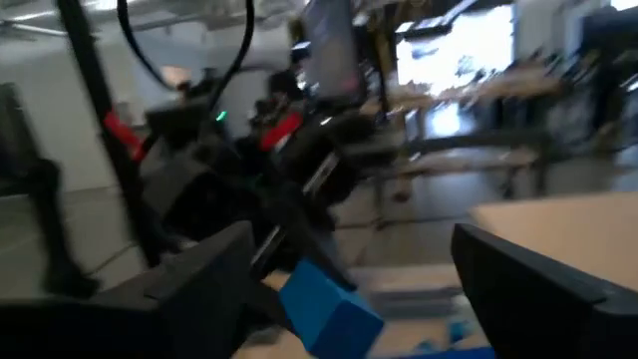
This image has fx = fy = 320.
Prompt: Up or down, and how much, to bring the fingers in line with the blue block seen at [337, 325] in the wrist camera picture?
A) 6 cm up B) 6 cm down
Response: B

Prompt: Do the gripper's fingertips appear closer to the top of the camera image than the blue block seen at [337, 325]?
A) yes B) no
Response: A

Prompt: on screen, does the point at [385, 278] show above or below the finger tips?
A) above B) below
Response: B

